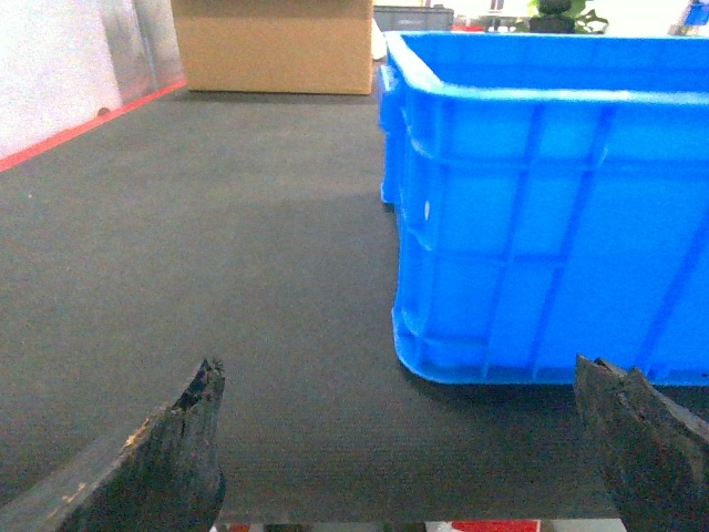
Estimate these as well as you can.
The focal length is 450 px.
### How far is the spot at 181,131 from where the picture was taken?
The camera is separated from the spot at 181,131 by 79 cm.

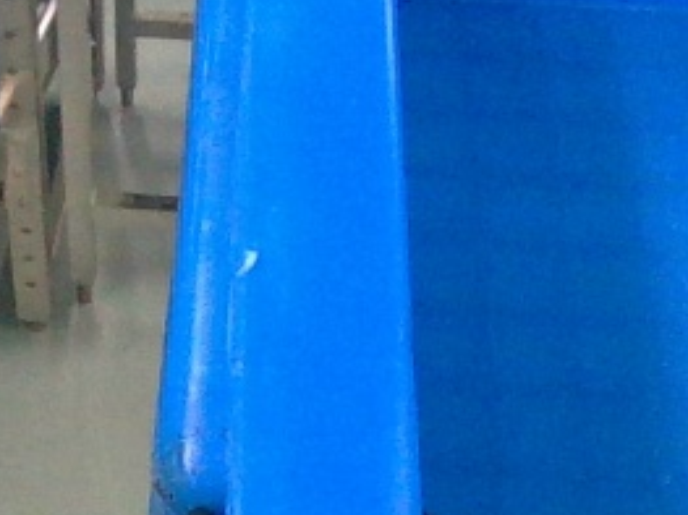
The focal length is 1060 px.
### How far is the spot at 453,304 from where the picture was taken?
The camera is separated from the spot at 453,304 by 28 cm.

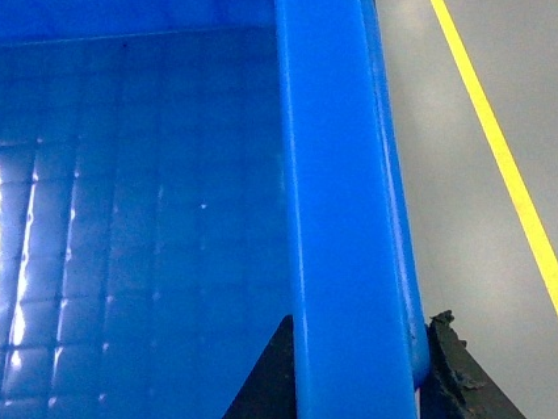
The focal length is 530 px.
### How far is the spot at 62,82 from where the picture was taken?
The camera is separated from the spot at 62,82 by 28 cm.

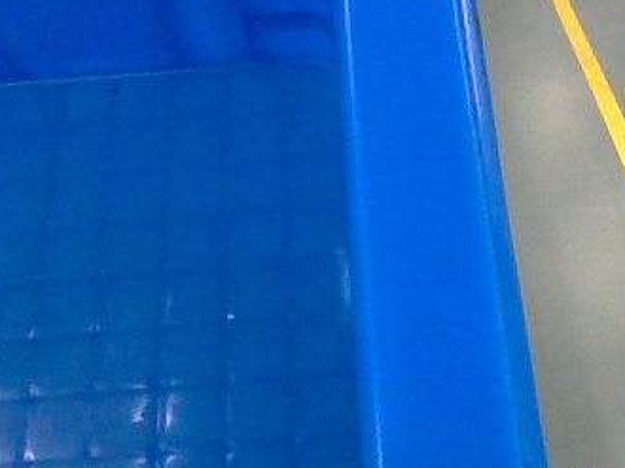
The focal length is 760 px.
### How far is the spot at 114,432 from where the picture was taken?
The camera is separated from the spot at 114,432 by 24 cm.

